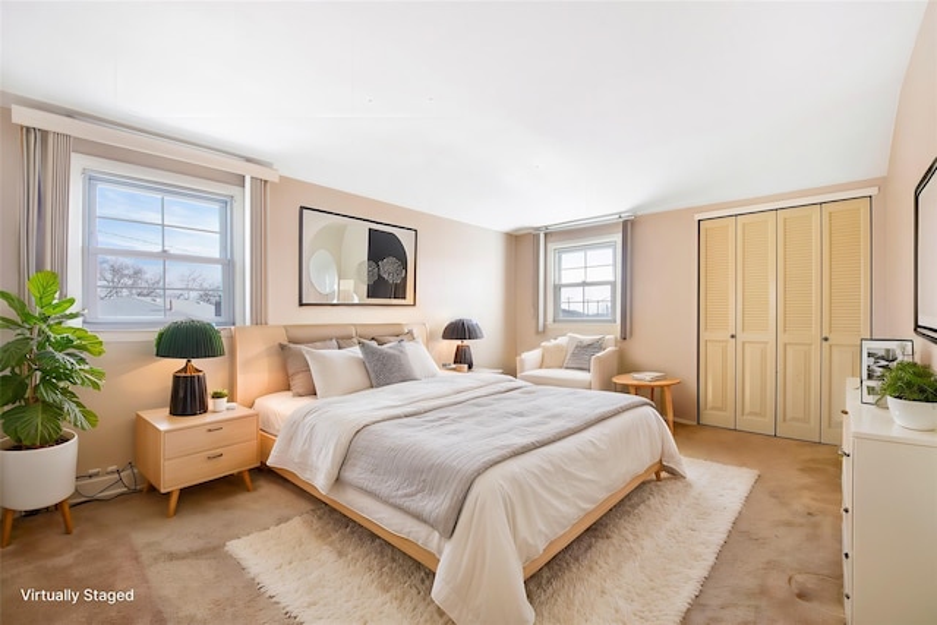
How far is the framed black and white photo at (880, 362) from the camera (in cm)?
207.8
